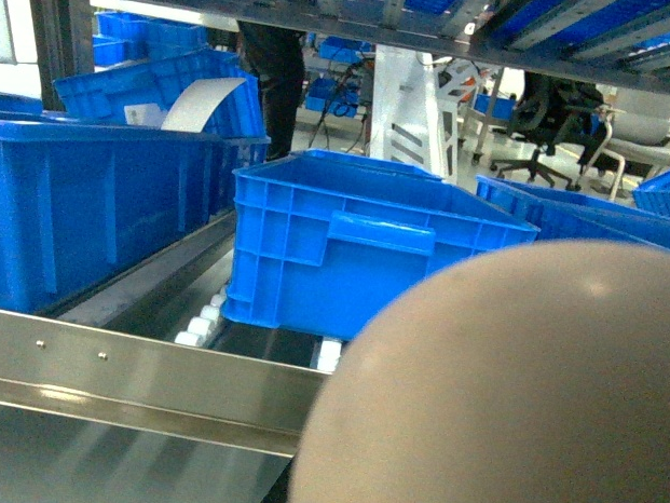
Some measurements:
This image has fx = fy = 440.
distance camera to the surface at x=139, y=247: 59.6 centimetres
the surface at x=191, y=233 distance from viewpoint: 76.0 centimetres
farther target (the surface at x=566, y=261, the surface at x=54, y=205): the surface at x=54, y=205
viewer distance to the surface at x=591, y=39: 84.0 centimetres
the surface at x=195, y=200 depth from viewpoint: 77.8 centimetres
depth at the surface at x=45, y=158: 40.1 centimetres
